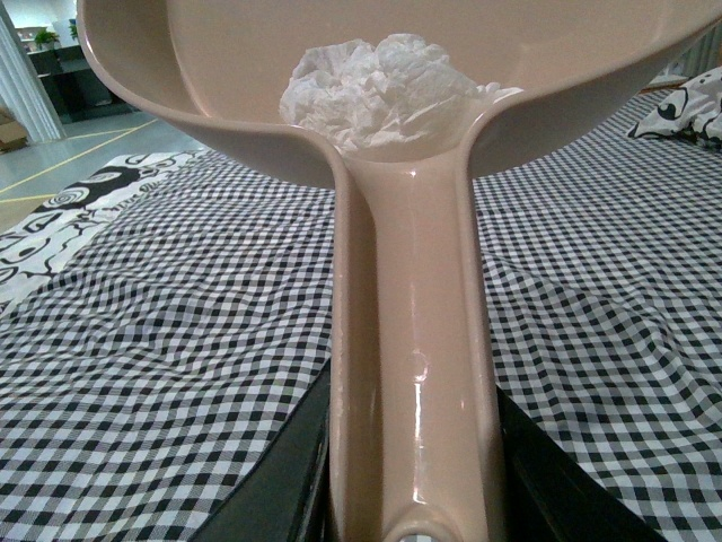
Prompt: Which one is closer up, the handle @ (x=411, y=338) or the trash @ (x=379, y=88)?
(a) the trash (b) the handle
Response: b

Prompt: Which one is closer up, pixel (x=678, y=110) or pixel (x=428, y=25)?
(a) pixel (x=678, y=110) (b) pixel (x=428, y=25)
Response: b

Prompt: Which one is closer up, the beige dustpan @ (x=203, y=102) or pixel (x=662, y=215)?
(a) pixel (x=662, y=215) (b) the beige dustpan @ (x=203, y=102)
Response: b

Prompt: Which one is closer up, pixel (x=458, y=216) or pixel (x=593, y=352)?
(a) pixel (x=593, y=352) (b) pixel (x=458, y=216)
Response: b

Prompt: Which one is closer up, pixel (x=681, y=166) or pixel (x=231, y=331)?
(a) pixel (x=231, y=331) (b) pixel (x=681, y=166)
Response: a

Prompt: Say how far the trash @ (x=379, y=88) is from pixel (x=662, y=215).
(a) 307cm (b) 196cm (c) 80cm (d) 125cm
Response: c

